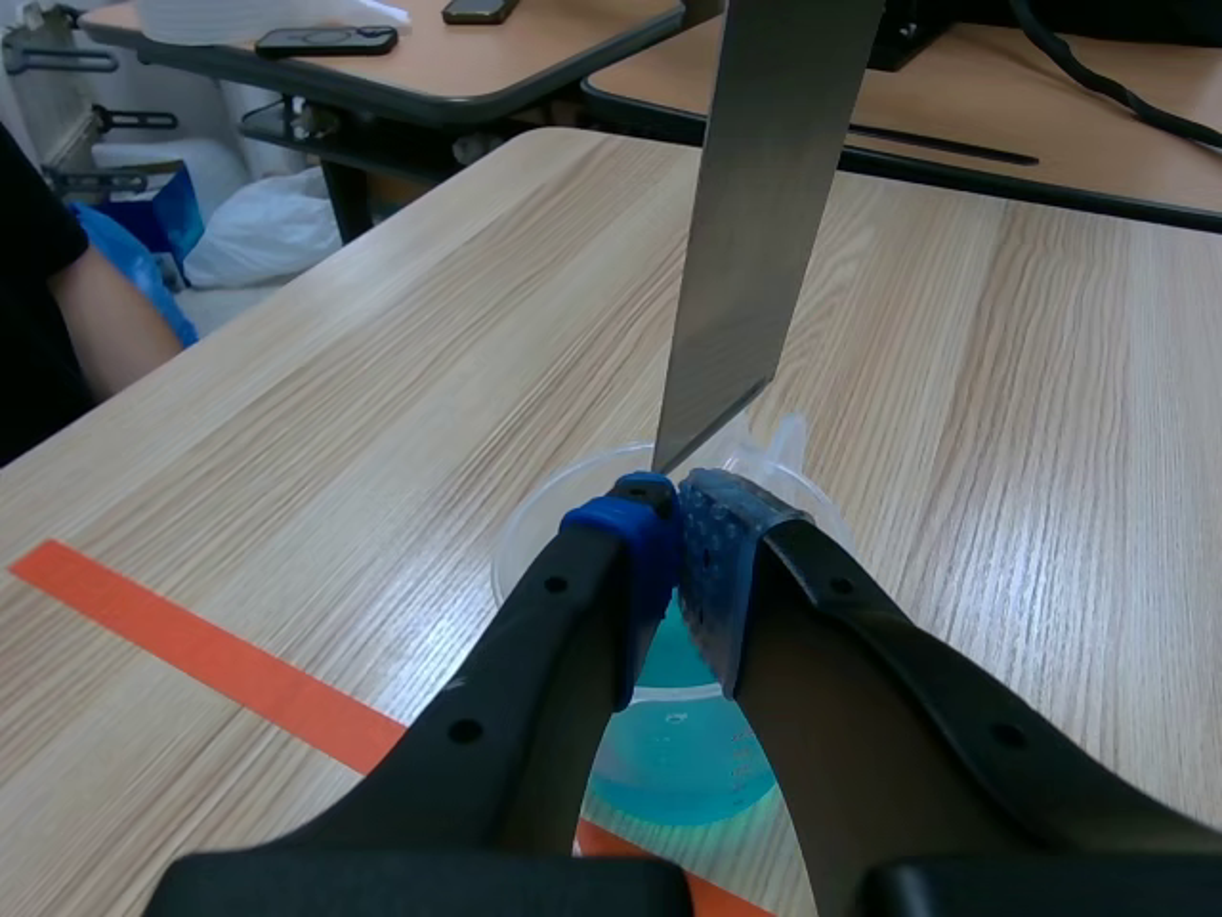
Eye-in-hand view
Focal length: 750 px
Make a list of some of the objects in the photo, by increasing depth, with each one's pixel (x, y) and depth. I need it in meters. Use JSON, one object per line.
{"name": "white plastic container", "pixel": [682, 753], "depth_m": 0.191}
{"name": "orange tape strip", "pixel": [335, 723], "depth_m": 0.261}
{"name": "black smartphone", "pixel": [340, 41], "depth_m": 0.833}
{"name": "blue box", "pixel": [165, 216], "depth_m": 1.715}
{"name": "white plastic bag", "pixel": [281, 226], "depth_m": 1.771}

